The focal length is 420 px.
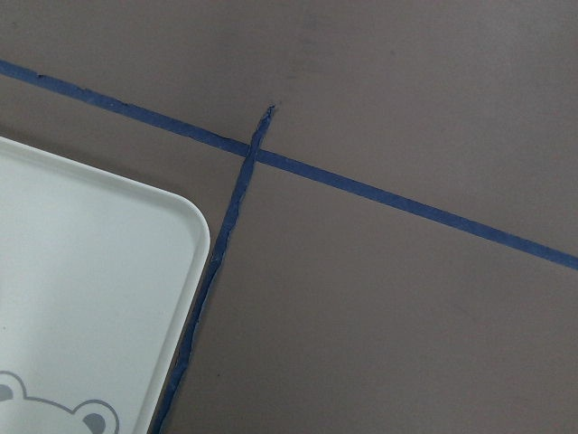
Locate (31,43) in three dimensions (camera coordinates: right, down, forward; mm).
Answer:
(-190, -129, 308)

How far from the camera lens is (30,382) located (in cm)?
29.6

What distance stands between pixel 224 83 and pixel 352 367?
0.235 metres

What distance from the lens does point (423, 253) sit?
1.066 ft

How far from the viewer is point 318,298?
31.7cm

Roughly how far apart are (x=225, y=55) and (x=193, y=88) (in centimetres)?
3.5

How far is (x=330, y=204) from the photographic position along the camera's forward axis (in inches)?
12.63

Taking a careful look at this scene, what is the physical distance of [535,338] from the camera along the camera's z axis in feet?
1.080

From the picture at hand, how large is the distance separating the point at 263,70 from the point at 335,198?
11.2cm

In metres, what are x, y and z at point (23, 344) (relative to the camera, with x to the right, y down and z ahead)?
(-0.189, 0.089, 0.297)

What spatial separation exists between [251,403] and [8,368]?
0.174 meters

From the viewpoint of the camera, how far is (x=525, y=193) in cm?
33.3

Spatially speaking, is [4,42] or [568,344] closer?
[4,42]

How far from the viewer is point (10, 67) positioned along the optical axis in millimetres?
306

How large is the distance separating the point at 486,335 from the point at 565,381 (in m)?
0.075

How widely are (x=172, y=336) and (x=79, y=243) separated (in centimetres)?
9.5

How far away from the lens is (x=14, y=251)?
299 millimetres

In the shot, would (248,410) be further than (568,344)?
No

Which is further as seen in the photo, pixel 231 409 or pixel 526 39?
pixel 526 39

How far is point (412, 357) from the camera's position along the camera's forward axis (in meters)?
0.321

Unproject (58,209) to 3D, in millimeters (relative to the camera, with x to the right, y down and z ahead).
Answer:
(-166, -7, 302)
